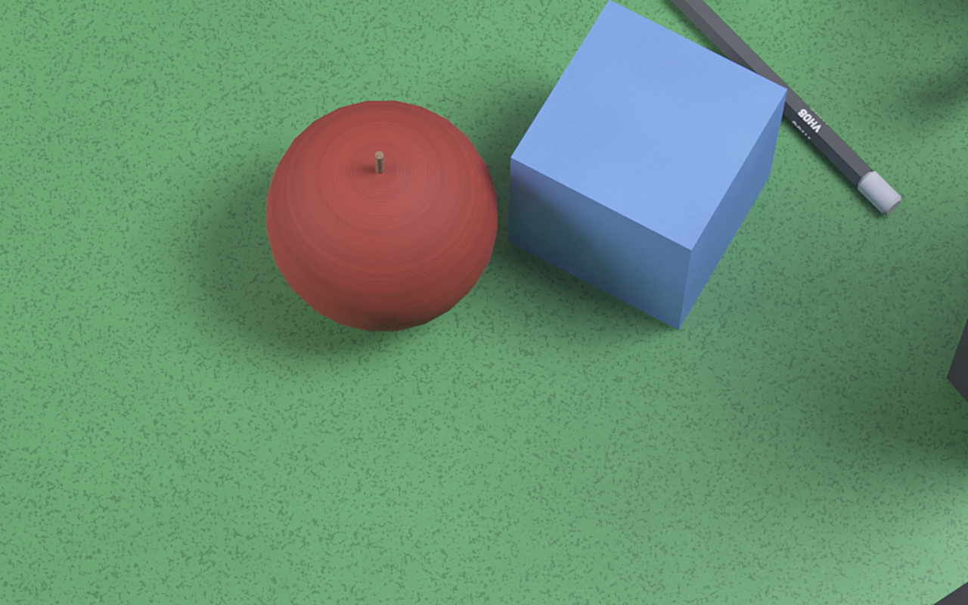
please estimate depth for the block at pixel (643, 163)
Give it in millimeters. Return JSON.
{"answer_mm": 1010}
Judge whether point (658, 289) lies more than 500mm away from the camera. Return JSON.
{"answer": true}
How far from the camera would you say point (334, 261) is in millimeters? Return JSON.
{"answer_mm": 1004}
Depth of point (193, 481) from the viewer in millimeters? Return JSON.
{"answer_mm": 1034}
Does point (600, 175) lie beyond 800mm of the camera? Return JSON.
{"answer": true}
